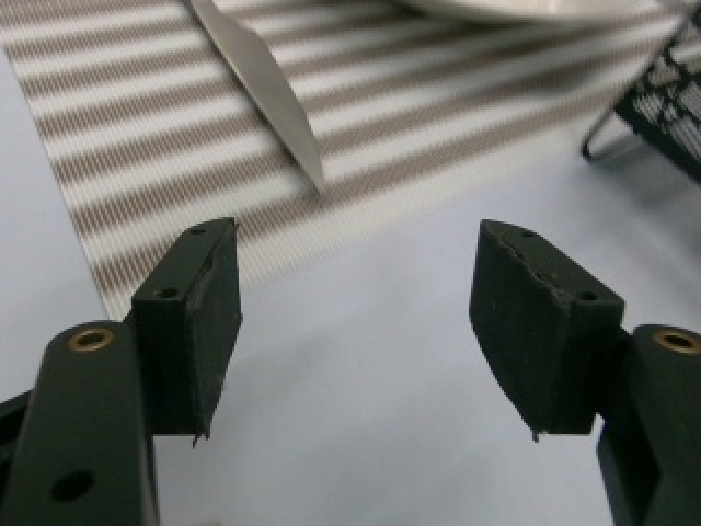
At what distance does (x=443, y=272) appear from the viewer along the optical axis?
16.3 cm

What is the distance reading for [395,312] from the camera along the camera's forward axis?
0.151m

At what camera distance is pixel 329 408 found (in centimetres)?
13.1

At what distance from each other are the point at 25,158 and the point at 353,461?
0.144 meters

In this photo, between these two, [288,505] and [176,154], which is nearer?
[288,505]

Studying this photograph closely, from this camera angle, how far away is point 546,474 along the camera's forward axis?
0.133 metres

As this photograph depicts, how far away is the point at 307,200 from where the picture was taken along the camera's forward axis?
168 mm

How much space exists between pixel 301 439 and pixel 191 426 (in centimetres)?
5.4

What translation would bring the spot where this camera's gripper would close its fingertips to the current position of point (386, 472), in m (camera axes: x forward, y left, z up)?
(0.017, -0.010, -0.059)

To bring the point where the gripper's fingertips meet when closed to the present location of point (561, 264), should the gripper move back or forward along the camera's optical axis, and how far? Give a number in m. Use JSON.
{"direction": "back", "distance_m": 0.022}

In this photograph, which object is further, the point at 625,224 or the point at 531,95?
the point at 531,95

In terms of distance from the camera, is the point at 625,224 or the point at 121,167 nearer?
the point at 121,167

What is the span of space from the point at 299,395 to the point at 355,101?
12.8 centimetres

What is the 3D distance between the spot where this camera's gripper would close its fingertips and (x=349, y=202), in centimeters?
6.6

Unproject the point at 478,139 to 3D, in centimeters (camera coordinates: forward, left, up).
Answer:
(20.4, -5.4, 5.3)

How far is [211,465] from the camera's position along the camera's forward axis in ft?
0.384

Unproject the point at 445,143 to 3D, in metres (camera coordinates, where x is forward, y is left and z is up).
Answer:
(0.199, -0.039, 0.049)

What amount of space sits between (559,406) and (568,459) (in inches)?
2.84

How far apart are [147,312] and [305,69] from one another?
0.540 ft

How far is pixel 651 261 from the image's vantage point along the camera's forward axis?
0.185 meters

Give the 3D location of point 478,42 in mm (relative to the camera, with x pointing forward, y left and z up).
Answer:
(247, -66, 113)

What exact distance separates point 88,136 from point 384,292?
0.118 m

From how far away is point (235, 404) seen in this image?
126 millimetres

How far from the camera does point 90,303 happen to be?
0.133 metres

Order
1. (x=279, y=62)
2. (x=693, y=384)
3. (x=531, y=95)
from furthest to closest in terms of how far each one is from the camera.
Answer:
(x=531, y=95) → (x=279, y=62) → (x=693, y=384)

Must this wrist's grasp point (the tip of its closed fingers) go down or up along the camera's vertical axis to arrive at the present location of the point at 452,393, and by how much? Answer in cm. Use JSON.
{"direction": "down", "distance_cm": 4.3}

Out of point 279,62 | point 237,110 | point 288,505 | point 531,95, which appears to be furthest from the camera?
point 531,95
